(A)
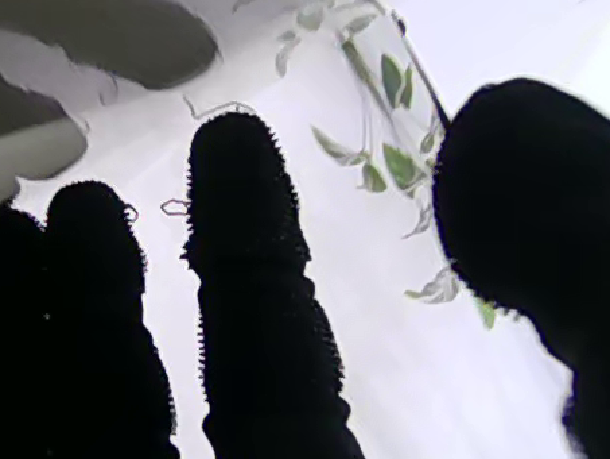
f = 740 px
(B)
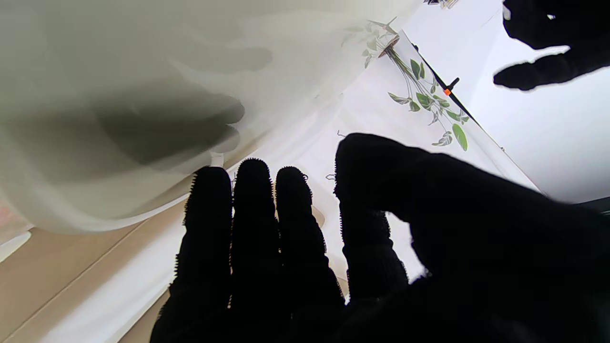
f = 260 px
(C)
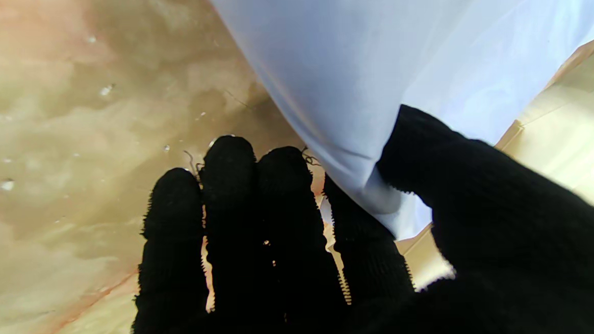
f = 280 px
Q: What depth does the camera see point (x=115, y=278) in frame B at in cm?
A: 29.5
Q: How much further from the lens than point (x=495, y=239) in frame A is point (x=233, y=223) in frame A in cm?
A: 3.1
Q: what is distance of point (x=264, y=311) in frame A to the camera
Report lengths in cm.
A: 10.6
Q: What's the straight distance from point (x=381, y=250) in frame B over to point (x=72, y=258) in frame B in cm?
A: 35.3
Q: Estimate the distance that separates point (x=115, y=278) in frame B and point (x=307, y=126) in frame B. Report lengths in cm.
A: 43.3
